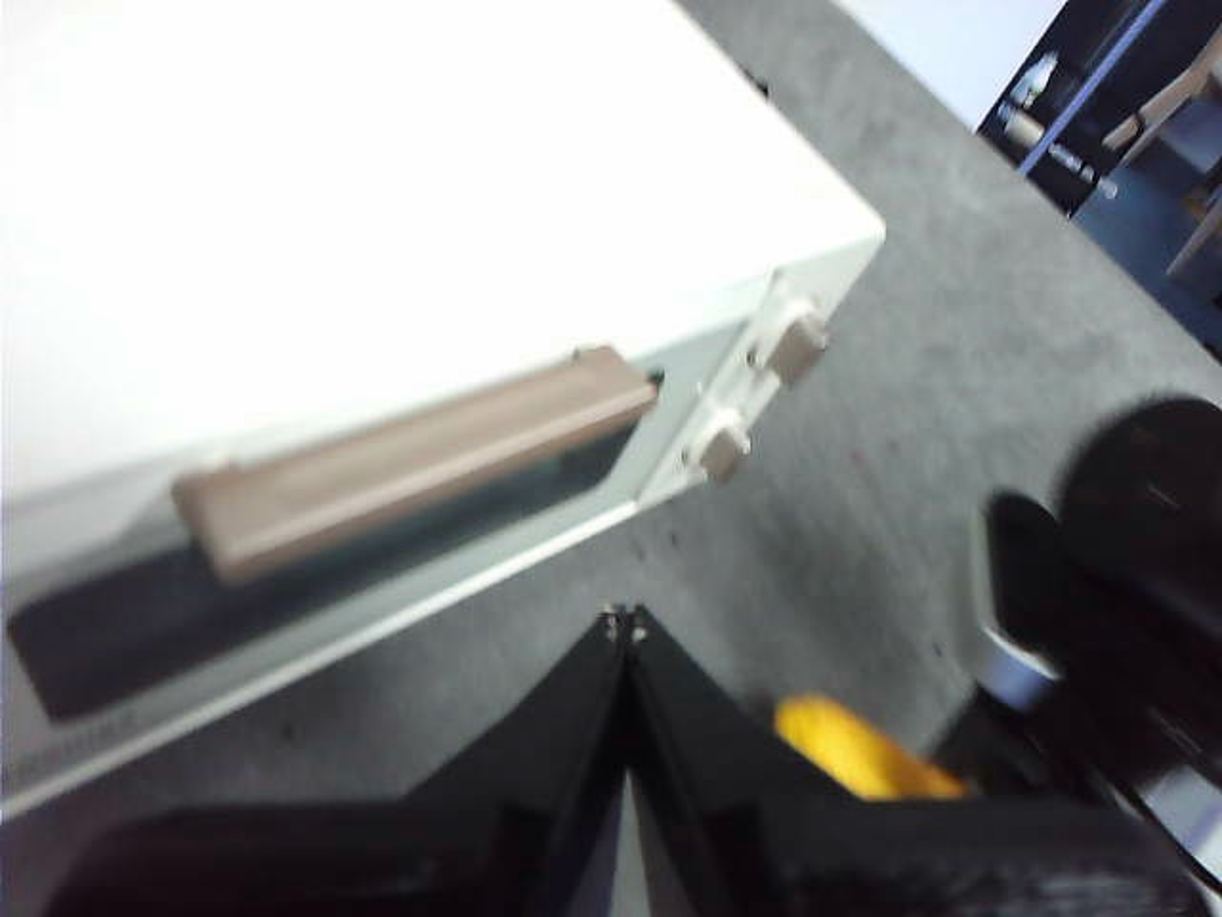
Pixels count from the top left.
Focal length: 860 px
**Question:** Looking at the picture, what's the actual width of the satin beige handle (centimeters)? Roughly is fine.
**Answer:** The satin beige handle is approximately 3 cm in width.

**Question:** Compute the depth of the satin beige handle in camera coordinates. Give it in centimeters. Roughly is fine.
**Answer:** The satin beige handle sits 22 cm from the camera.

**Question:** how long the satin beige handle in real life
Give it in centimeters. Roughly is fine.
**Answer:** The real-world length of the satin beige handle comes to approximately 13 cm.

